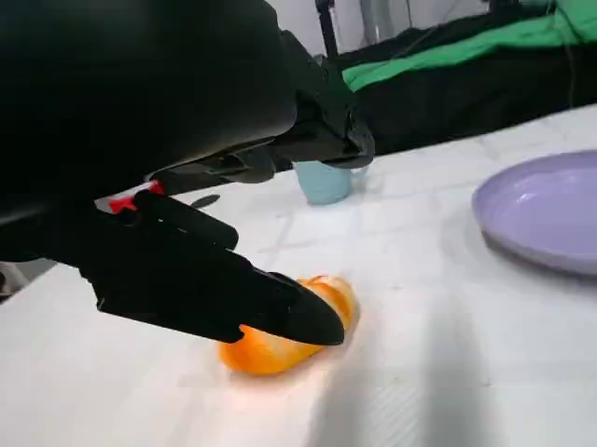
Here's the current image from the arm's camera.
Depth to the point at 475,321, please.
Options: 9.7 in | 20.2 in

9.7 in

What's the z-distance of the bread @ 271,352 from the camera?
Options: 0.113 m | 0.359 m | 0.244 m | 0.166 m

0.244 m

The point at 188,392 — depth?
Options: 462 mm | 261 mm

261 mm

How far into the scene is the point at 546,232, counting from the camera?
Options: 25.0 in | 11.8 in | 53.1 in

11.8 in

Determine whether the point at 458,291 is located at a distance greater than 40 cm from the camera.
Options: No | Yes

No

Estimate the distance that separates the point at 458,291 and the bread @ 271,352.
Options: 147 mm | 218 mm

147 mm

